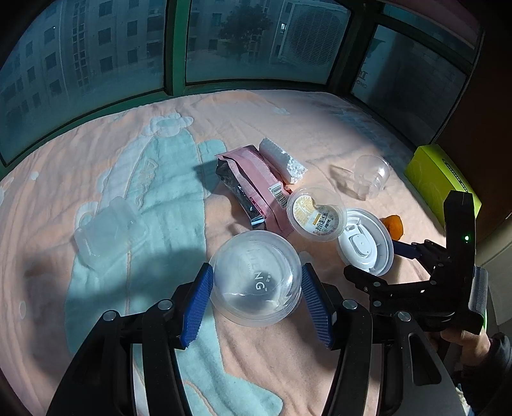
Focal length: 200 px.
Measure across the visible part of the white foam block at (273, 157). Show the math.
Actual size ≈ 6.7 cm
Edge pixels: (259, 144), (299, 179)
Size in pixels = √((299 − 259)² + (179 − 144)²) = 53 px
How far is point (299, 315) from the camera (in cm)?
17.1
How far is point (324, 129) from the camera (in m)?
0.393
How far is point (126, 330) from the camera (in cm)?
5.9
